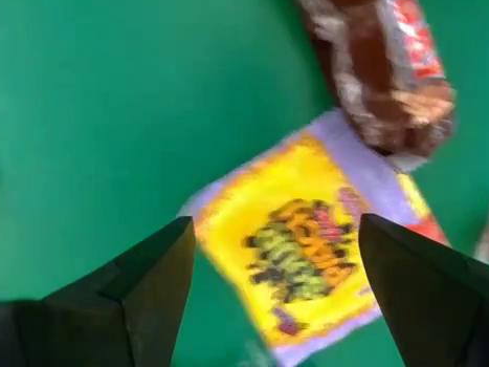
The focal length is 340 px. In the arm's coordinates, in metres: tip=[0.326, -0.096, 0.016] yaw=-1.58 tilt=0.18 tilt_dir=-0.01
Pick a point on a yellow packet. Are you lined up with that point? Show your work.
Yellow packet: pixel (301, 246)
Spot straight below the gripper: (271, 222)
Offset right in the image ≈ 0.011 m
Offset up in the image ≈ -0.009 m
Image right, in the arm's axes = (cos(yaw), sin(yaw)) = (cos(-1.58), sin(-1.58)) = (-0.009, -1.000)
Image up, in the arm's axes = (-sin(yaw), cos(yaw)) = (1.000, -0.009)
Move = offset right * image right + offset up * image up = 0.011 * (-0.009, -1.000) + (-0.009) * (1.000, -0.009) = (-0.009, -0.011) m
New position = tip + move = (0.326, -0.096) + (-0.009, -0.011) = (0.317, -0.107) m
Length of the move = sqrt((-0.009)^2 + (-0.011)^2) = 0.014 m
Lined up (within 0.02 m)? 0.014 < 0.02, so yes
